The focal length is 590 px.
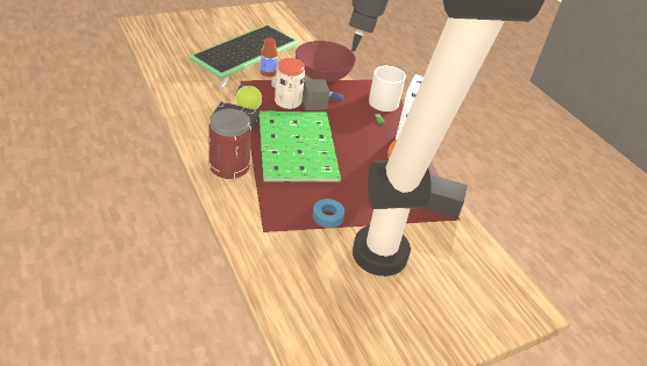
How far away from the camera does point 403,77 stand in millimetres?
1516

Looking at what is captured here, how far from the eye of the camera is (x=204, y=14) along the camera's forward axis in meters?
1.812

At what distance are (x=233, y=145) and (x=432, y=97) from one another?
526 mm

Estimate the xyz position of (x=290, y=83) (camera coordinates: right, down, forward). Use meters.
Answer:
(-0.080, -0.243, 1.431)

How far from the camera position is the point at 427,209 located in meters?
1.271

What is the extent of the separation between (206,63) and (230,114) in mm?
413

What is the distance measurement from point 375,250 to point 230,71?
2.328 feet

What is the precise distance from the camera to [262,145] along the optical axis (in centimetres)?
135.1

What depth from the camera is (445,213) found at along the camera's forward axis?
1.262 meters

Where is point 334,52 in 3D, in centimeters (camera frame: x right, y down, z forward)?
(3.1, -36.8, 165.7)

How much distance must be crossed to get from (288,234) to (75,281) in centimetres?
119.7

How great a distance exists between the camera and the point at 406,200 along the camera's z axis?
3.297 ft

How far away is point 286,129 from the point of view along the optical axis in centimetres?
140.7

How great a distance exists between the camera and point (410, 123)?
0.872m

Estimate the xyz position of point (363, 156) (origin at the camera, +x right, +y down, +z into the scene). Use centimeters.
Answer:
(9.4, -6.3, 138.3)

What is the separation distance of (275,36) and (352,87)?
30.6cm

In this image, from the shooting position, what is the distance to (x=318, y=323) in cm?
102.8
